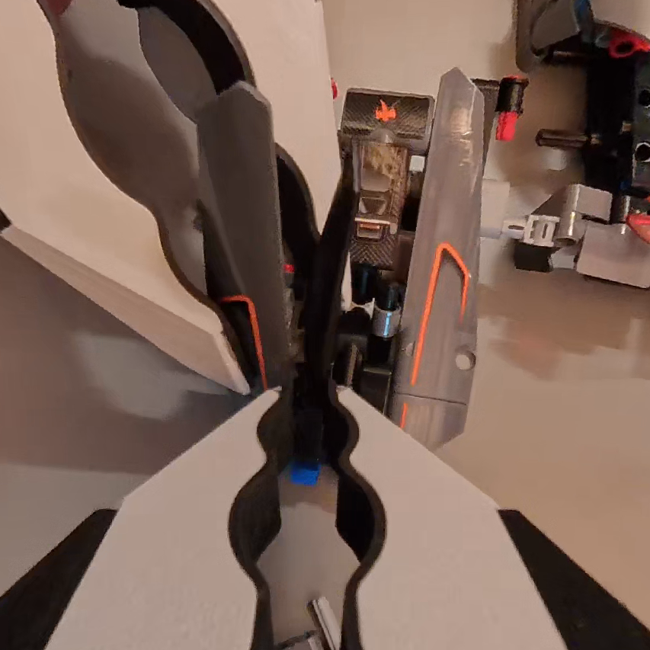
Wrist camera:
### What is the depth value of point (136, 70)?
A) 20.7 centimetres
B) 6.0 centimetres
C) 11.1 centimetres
A)

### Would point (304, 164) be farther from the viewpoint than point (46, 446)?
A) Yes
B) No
B)

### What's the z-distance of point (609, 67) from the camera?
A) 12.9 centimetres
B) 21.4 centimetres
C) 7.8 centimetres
B)

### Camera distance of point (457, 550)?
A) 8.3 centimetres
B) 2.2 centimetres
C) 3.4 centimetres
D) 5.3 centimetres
A)

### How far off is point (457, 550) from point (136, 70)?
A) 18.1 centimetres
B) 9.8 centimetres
A)

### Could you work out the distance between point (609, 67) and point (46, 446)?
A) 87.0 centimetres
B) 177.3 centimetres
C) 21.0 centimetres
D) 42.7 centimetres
C)

